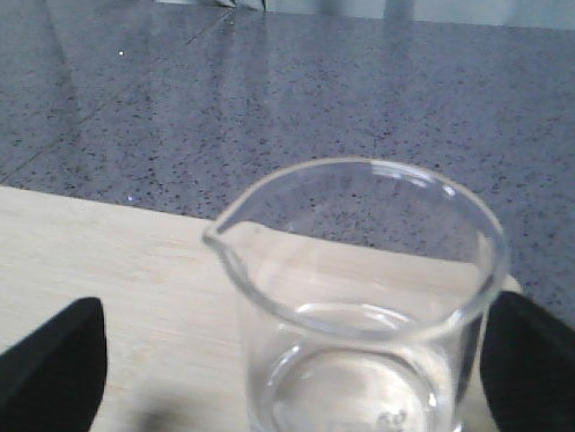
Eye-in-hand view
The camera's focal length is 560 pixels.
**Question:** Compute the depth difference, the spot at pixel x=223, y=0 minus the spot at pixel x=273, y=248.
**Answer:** approximately 31.3 cm

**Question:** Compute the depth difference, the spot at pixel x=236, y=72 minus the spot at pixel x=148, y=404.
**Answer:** approximately 23.5 cm

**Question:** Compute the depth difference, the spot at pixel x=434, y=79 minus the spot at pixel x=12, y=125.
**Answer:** approximately 4.8 cm

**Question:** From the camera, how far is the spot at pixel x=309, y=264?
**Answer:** approximately 18.3 cm

